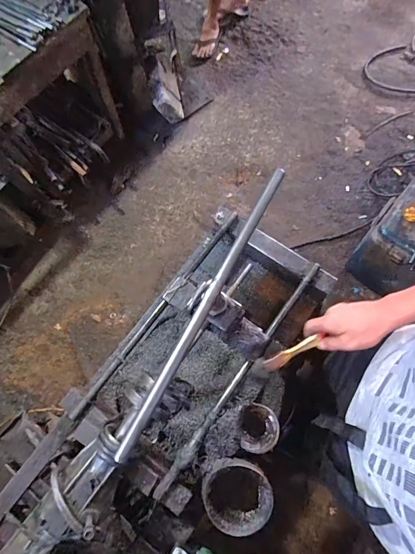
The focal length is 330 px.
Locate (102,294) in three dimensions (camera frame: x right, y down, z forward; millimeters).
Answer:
(-448, 74, 1421)

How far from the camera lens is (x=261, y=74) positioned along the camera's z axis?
1.81m

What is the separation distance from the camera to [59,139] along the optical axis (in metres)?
1.36

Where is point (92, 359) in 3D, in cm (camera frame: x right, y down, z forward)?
(-45.4, 32.6, 131.9)

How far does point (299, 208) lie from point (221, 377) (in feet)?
2.74

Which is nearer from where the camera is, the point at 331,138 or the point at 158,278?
the point at 158,278

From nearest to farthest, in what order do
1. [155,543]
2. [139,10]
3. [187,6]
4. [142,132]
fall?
1. [155,543]
2. [139,10]
3. [142,132]
4. [187,6]

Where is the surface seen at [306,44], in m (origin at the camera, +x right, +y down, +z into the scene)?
(0.538, -1.261, 1.814)

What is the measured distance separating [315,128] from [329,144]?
0.12 metres

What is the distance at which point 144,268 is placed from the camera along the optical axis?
4.750 ft

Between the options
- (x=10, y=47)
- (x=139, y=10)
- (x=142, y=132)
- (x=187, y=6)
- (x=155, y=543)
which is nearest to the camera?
(x=155, y=543)

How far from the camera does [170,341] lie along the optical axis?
112.3 centimetres

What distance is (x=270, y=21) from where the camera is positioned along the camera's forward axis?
1.91 m

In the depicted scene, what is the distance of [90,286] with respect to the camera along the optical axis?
143.6cm

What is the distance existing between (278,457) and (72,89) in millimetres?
1679

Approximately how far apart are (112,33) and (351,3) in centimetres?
143.3

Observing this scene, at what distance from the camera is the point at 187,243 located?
1466mm

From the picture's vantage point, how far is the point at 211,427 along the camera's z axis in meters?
0.61

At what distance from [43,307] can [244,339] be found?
1.11m

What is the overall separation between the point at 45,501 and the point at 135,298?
0.92 meters

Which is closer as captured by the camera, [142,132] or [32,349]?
[32,349]

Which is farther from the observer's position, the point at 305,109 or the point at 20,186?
the point at 305,109

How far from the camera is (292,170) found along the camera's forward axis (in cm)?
160.7
